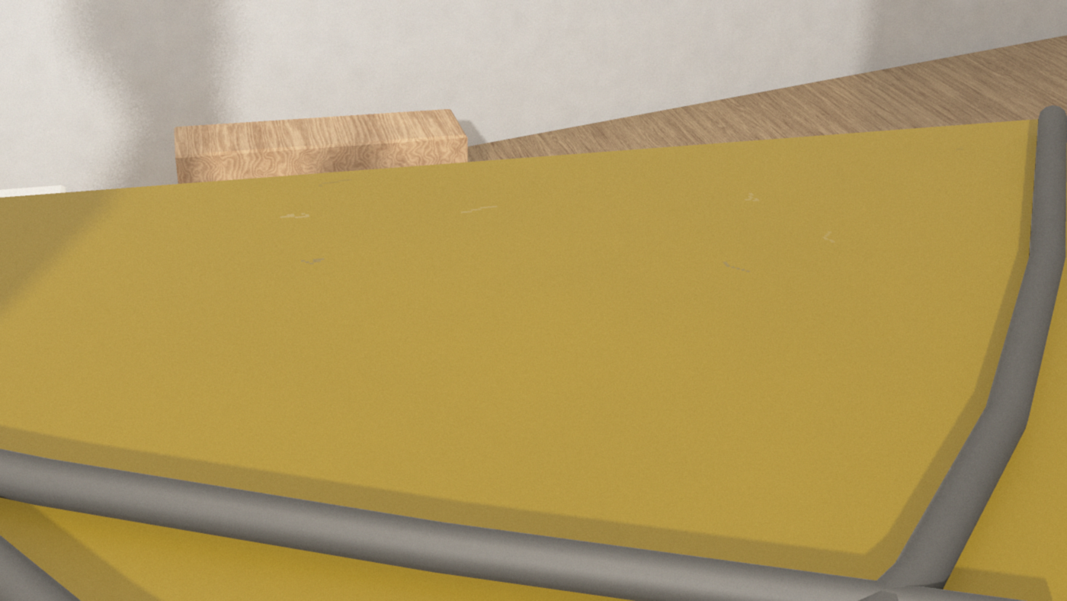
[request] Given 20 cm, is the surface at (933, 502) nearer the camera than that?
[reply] yes
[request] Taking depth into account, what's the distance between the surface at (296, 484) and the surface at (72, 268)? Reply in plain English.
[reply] Just about 8.3 cm.
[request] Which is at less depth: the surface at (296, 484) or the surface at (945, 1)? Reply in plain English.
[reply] That's the surface at (296, 484).
